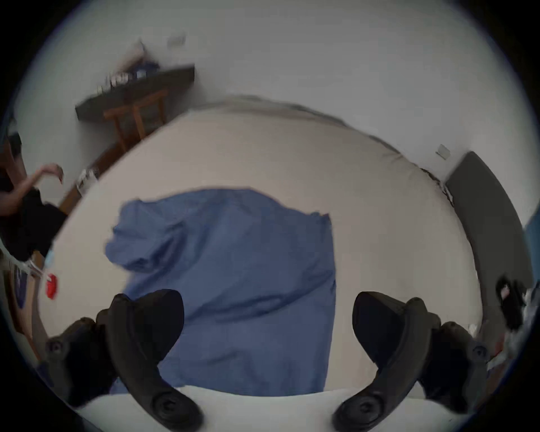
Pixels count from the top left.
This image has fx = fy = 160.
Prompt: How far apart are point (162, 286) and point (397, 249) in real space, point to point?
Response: Roughly 55.3 cm.

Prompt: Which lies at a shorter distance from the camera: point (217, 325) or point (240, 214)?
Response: Point (217, 325).

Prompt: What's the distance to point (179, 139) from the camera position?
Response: Roughly 48.0 cm.

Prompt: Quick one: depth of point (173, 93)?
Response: Roughly 82.7 cm.

